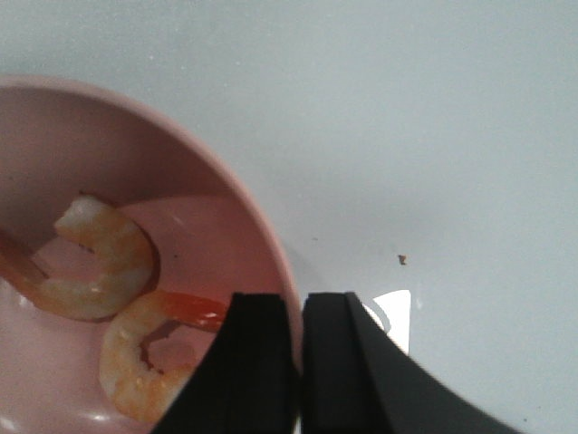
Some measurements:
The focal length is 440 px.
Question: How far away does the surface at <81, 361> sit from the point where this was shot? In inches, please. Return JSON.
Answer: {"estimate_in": 6.5}

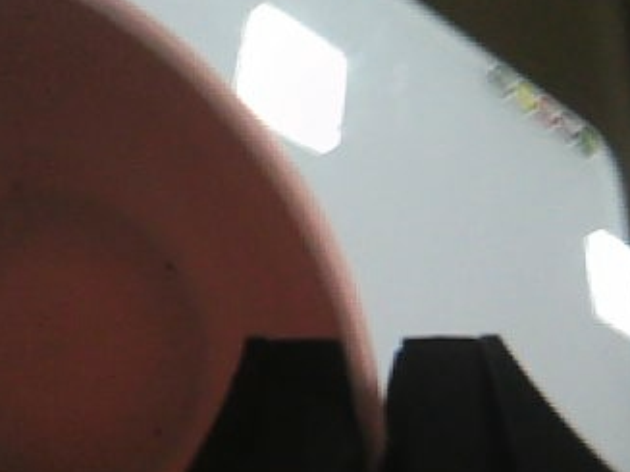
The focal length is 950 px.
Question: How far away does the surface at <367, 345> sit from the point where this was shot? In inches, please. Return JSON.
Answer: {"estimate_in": 4.5}

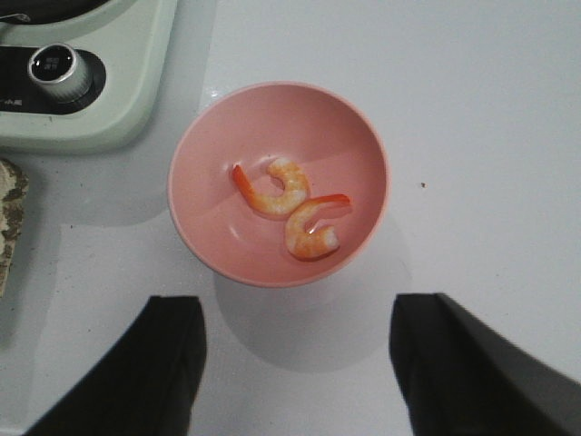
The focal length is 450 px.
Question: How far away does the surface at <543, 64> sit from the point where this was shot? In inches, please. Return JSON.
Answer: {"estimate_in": 14.0}

